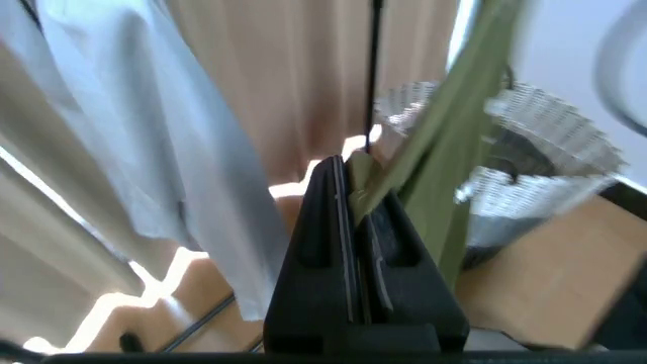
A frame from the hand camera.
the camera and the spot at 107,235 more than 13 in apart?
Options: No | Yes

Yes

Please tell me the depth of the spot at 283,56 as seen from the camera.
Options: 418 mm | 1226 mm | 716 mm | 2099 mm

716 mm

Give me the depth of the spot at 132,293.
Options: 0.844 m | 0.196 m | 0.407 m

0.844 m

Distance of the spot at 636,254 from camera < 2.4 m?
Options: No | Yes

Yes

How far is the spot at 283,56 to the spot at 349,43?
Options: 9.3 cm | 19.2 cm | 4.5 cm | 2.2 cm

19.2 cm

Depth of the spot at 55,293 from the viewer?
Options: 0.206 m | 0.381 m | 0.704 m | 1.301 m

0.704 m

